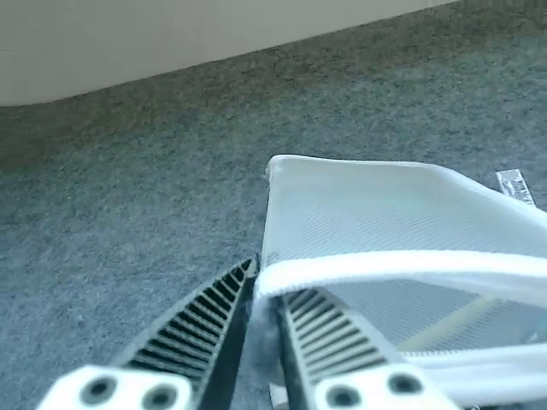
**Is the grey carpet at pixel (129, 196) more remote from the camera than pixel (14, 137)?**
No.

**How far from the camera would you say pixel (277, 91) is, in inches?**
~16.4 inches.

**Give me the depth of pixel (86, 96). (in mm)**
~507 millimetres.

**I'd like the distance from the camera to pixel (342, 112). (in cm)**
~37.2 centimetres.

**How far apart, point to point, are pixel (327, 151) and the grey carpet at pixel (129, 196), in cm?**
~19.1 centimetres.

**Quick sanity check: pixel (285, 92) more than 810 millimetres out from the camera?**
No.

